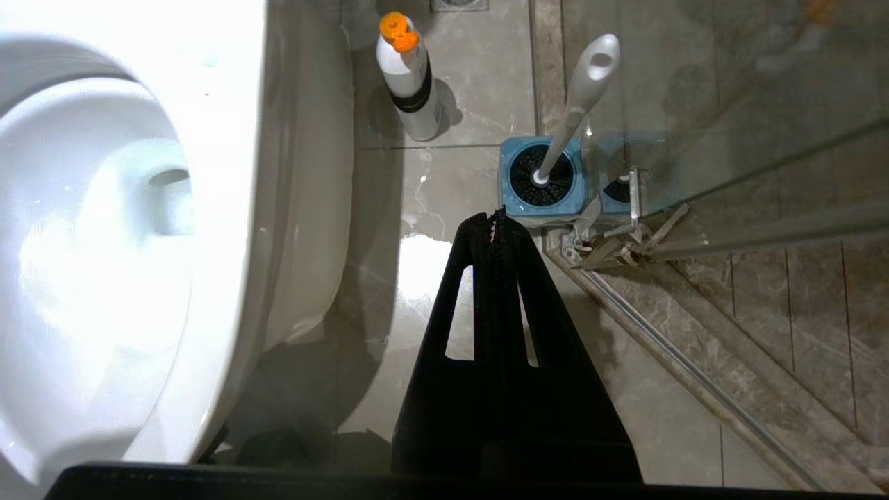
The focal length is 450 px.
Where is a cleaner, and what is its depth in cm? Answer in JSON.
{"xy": [403, 57], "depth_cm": 49.1}
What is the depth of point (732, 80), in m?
0.226
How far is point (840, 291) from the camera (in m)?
0.644
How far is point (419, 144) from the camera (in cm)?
73.1
